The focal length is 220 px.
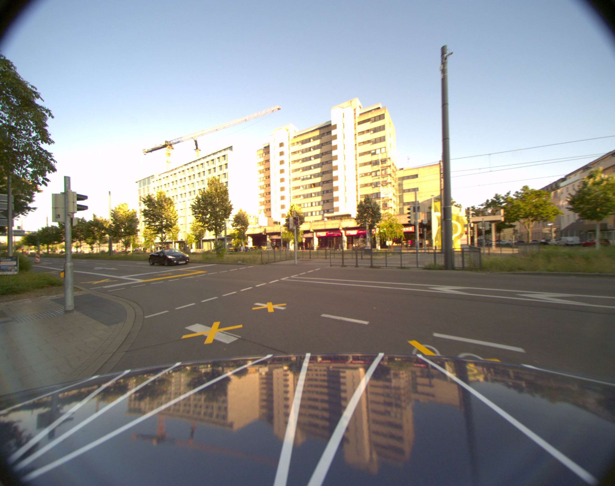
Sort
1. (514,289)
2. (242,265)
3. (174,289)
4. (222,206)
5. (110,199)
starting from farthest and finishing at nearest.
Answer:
(110,199)
(222,206)
(242,265)
(174,289)
(514,289)

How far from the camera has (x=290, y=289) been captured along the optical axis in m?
7.59

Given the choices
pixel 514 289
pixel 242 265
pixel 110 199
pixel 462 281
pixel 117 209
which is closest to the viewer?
pixel 514 289

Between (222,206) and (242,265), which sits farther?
(222,206)

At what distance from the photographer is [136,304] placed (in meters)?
6.66

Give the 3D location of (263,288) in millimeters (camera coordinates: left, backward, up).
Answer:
(1681, -8006, -1602)

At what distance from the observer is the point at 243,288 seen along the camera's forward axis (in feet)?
26.6

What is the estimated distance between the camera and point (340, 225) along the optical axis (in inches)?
1798

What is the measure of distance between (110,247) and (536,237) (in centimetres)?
10780

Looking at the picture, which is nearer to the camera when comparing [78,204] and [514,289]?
[78,204]

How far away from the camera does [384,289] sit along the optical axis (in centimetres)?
702

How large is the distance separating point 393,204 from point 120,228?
52138mm

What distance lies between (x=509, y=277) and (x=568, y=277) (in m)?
1.49

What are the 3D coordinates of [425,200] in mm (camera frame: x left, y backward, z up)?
(-30151, -55724, 11625)

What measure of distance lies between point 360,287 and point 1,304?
11.4 m

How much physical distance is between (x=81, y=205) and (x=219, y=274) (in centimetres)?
713

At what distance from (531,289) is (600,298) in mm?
1207

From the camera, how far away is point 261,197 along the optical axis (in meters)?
75.2

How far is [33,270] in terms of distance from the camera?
11.9m

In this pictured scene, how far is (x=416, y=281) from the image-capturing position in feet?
26.5

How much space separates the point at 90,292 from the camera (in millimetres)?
8621

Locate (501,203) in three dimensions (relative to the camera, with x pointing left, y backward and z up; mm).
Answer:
(-32170, -35959, 7062)

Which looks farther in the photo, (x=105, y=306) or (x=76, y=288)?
(x=76, y=288)
